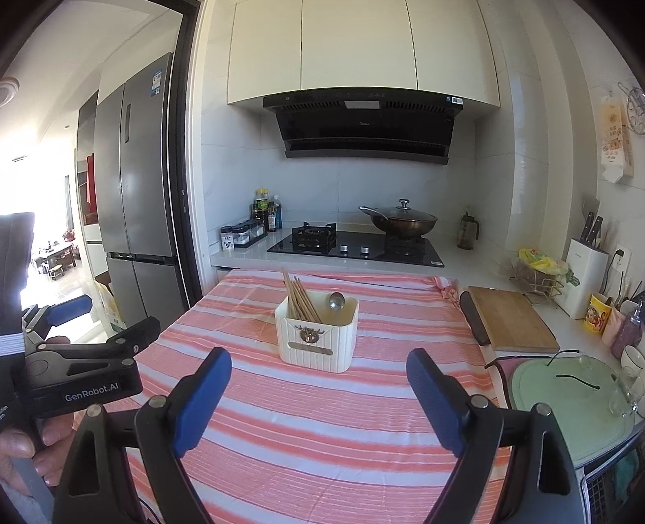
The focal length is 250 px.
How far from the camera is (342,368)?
0.48 m

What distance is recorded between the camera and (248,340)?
0.58 m

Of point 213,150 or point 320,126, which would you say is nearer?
point 213,150

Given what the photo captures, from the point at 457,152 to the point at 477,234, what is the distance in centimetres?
46.7

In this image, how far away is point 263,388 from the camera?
44.2cm

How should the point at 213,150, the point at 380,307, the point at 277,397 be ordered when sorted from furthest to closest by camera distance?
the point at 213,150
the point at 380,307
the point at 277,397

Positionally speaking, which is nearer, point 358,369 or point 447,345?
point 358,369

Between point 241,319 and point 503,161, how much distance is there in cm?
115.8

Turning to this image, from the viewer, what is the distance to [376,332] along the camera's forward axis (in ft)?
2.02

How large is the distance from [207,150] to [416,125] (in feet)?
3.12

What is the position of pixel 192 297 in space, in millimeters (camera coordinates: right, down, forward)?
(-610, 159, 1057)

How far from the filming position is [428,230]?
1024mm

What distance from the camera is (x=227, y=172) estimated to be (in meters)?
1.10

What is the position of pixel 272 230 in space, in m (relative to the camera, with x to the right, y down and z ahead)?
(-0.288, -0.182, 1.414)

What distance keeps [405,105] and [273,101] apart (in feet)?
1.92

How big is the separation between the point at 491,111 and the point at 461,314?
941 mm

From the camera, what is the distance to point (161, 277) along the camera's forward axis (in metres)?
1.09

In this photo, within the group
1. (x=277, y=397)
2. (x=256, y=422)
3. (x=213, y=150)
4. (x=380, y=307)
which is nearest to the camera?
(x=256, y=422)

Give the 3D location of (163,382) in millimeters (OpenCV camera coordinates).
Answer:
(-349, 257, 419)

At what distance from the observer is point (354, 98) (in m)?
0.88

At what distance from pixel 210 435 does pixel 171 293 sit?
0.99 metres

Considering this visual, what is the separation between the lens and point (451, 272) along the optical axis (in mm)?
858

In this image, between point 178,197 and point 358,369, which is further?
point 178,197
